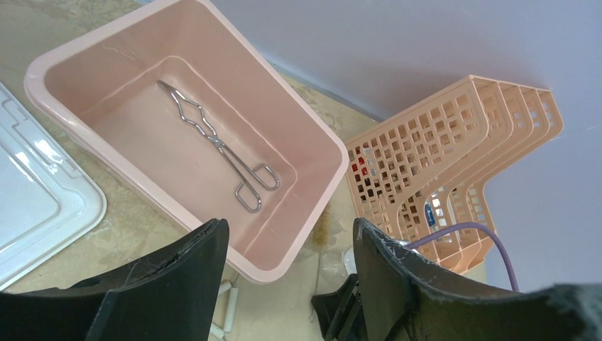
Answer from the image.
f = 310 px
A string stretched from the white lid @ column 35, row 192 to the surface at column 179, row 176 would measure 15.1 cm.
From where the picture was taken, the surface at column 203, row 214 is about 42.6 cm away.
The distance of the surface at column 289, row 121 from the pink tub @ column 312, row 136 is about 3.8 cm.
Between the white lid @ column 35, row 192 and the surface at column 149, row 241, the more distant from the lens is the surface at column 149, row 241.
Depth comparison of the surface at column 289, row 121 and the surface at column 411, row 68: the farther is the surface at column 411, row 68.
When the surface at column 179, row 176 and the surface at column 103, row 266 are compared by camera distance, the farther is the surface at column 179, row 176.
